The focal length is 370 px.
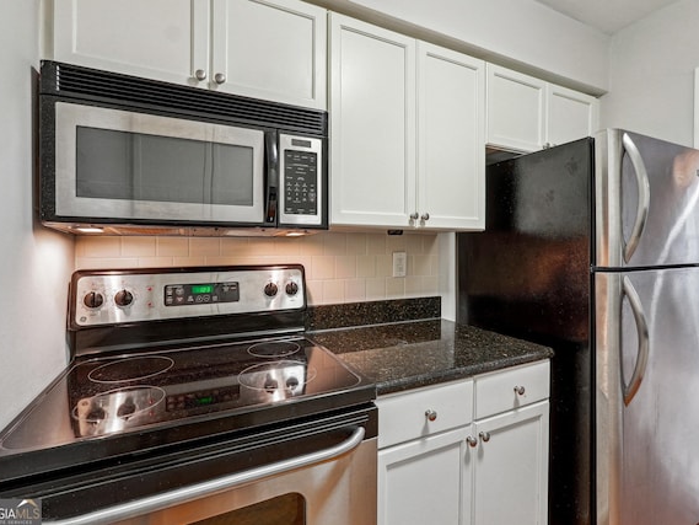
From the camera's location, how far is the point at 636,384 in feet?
4.48

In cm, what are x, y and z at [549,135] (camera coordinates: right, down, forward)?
(100, -63, 183)

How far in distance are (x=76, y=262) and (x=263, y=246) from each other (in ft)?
2.08

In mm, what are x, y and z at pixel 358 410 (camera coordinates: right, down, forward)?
(24, 399, 1009)

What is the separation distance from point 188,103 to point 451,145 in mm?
1007

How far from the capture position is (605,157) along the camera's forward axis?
132 cm

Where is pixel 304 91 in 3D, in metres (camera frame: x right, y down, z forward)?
(-0.16, -0.59, 1.29)

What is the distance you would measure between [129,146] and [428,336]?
126cm

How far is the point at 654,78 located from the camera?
1.89 m

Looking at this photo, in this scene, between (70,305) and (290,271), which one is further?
(290,271)

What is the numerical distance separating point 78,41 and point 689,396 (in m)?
2.53

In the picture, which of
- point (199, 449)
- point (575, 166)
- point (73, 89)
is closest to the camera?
point (199, 449)

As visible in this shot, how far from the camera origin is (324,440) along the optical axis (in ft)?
3.09

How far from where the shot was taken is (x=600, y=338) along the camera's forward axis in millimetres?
1345

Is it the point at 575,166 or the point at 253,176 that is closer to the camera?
the point at 253,176

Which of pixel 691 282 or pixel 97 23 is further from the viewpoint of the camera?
pixel 691 282

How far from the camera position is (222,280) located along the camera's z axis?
1444 mm

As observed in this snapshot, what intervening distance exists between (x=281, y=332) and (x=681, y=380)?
1.67 m

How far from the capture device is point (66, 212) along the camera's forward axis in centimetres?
97

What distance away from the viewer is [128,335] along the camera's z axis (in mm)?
1307

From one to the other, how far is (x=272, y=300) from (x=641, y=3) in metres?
2.28

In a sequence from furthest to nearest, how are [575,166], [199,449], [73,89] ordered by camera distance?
[575,166]
[73,89]
[199,449]

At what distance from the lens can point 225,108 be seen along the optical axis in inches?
45.5
